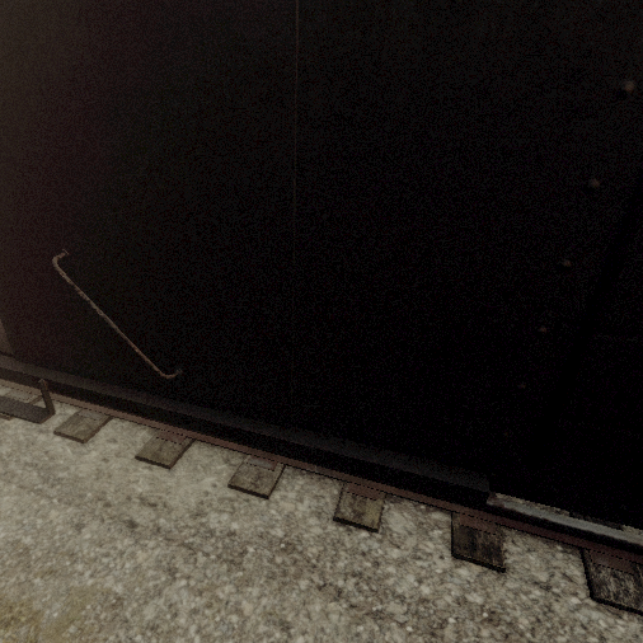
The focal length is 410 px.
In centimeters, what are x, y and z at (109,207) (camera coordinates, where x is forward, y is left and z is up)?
(235, 125, 66)

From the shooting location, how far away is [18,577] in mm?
3051

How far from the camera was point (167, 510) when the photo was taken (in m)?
3.56

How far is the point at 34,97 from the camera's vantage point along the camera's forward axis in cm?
217

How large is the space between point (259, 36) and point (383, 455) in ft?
7.56

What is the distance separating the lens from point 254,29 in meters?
1.76

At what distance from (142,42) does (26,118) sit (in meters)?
0.91

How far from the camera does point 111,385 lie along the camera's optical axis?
9.92 ft

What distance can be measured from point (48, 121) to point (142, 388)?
178cm

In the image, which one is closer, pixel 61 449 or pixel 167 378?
pixel 167 378

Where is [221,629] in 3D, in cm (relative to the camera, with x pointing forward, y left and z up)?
(284, 72, -222)

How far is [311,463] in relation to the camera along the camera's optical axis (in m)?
3.95

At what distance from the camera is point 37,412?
3181 mm

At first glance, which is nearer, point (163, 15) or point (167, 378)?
point (163, 15)

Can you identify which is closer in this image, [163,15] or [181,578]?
[163,15]

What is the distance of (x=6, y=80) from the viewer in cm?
217

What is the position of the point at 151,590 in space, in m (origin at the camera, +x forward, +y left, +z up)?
(3.04, 1.32, -2.08)

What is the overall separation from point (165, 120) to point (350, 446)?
213cm

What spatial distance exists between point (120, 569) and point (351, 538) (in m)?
1.89

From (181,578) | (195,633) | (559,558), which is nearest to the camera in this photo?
(195,633)

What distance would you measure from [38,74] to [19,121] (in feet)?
1.04

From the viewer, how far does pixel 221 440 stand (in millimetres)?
4168

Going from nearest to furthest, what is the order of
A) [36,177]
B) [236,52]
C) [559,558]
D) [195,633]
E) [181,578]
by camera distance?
[236,52], [36,177], [195,633], [181,578], [559,558]
